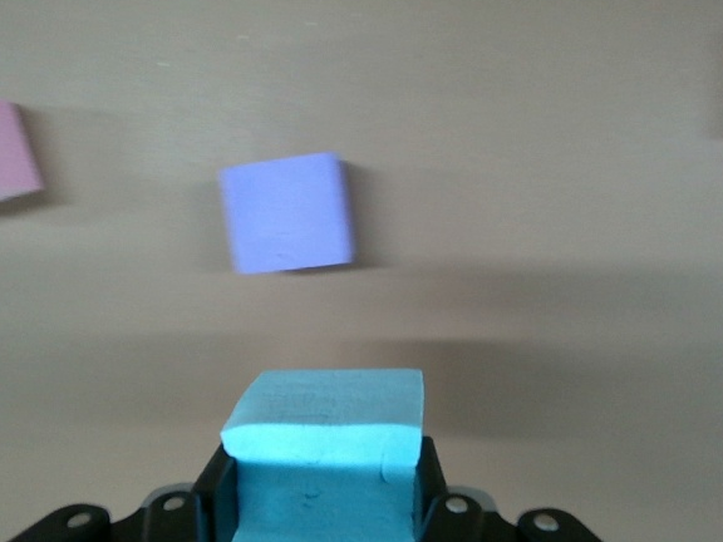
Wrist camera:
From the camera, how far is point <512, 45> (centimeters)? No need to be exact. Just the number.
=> 31
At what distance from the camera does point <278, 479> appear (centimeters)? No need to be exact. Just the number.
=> 14
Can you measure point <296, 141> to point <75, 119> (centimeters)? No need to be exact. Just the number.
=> 15
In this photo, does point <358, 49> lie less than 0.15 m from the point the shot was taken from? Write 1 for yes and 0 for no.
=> 0
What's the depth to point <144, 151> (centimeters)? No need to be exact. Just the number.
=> 33
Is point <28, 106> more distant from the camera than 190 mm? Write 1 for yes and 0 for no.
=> 1
